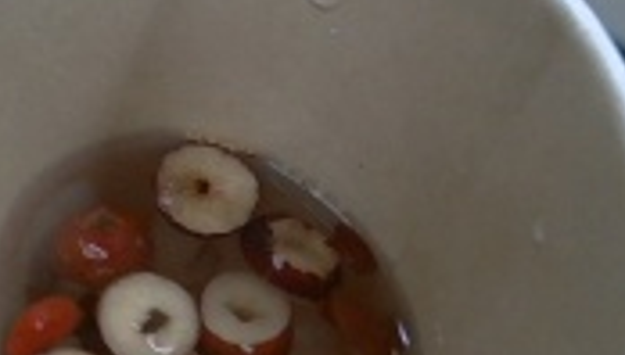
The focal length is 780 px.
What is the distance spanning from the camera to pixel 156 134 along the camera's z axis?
0.14 metres

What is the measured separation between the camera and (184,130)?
143 millimetres

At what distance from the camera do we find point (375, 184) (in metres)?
0.13

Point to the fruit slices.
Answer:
[192, 328]

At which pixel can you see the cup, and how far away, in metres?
[246,41], 0.126 metres

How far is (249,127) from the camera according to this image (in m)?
0.14

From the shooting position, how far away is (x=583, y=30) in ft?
0.29

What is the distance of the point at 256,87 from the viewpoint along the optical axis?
13.5 centimetres

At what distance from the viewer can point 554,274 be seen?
9.0cm

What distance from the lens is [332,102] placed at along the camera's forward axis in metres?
0.13
